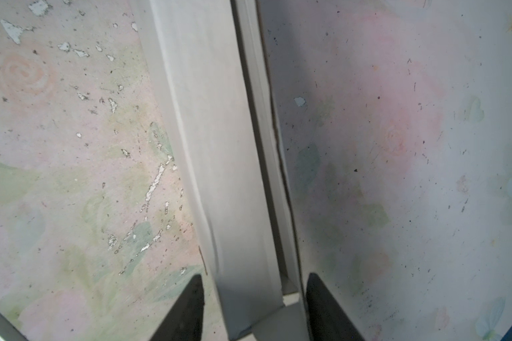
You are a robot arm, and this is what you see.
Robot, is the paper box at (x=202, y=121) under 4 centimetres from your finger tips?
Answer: no
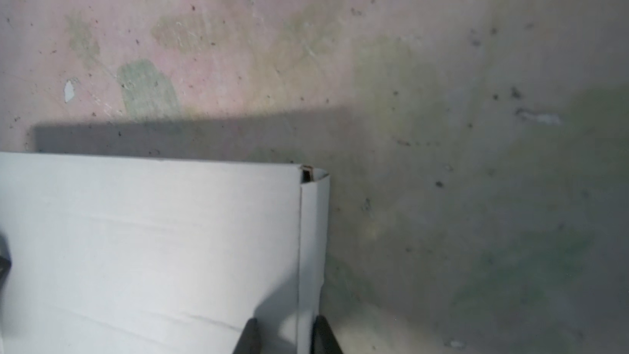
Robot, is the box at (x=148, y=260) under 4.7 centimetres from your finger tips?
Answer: no
